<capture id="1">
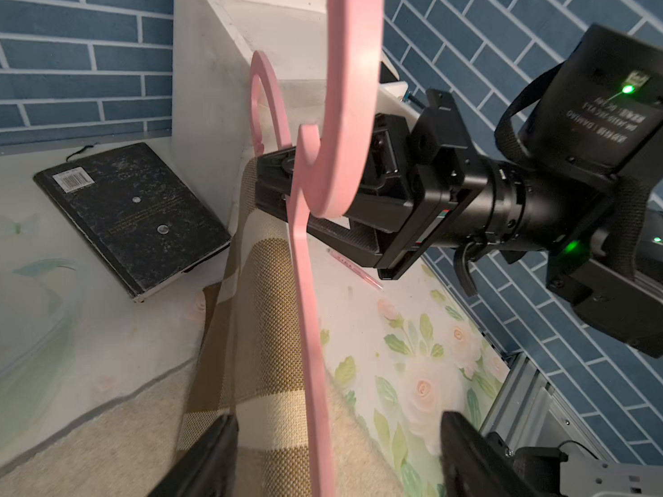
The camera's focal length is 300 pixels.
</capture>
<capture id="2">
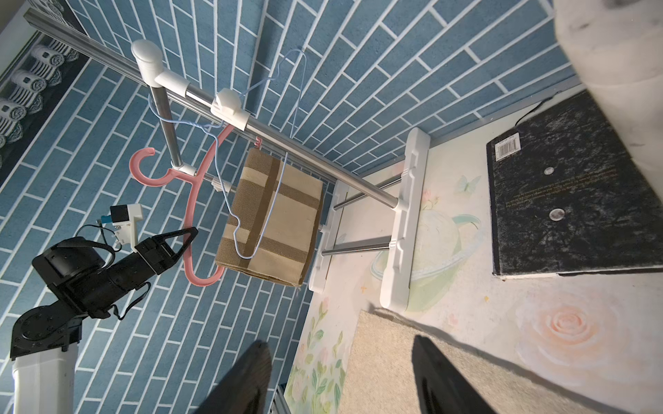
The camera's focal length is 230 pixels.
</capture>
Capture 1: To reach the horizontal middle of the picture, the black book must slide right.
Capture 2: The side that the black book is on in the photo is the right.
